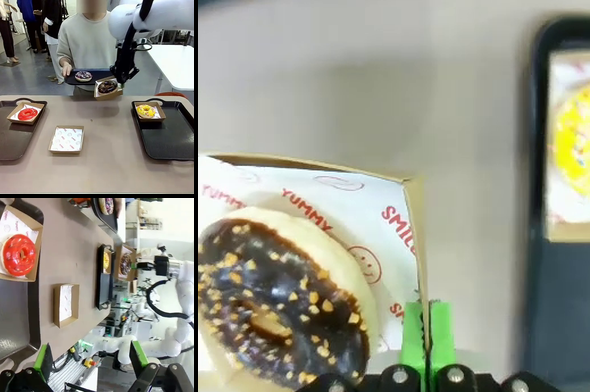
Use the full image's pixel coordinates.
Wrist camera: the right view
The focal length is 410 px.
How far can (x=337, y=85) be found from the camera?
31.3 centimetres

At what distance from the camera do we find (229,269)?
13.8 cm

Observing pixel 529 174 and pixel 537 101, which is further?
pixel 529 174

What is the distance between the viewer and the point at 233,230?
134 millimetres

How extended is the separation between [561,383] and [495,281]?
0.158m

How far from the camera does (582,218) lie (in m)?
0.305

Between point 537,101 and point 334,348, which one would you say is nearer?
point 334,348

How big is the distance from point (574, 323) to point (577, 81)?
23.2cm

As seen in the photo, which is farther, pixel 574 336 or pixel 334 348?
pixel 574 336

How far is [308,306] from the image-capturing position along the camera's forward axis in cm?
13.5

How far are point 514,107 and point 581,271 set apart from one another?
0.531 ft

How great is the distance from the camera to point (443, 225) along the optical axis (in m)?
0.343

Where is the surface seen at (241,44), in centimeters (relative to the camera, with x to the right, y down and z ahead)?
(-12.6, -12.5, 31.0)

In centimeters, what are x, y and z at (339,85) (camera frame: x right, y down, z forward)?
(-4.3, -8.6, 31.3)

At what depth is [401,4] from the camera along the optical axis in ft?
0.940

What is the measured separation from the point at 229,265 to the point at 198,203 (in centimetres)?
2.7

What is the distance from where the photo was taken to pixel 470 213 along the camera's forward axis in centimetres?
33.6

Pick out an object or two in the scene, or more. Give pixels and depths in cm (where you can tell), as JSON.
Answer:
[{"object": "cardboard box", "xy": [414, 221]}, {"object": "chocolate donut", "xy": [278, 302], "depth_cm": 13.7}]
